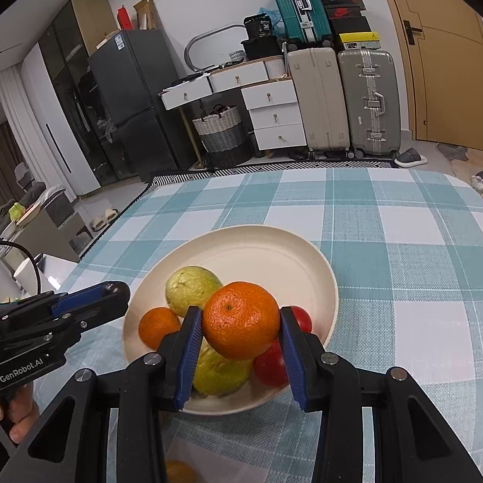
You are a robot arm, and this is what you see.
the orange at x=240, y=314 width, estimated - 37 millimetres.
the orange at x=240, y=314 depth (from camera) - 104 millimetres.
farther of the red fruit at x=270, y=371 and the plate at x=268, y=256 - The plate.
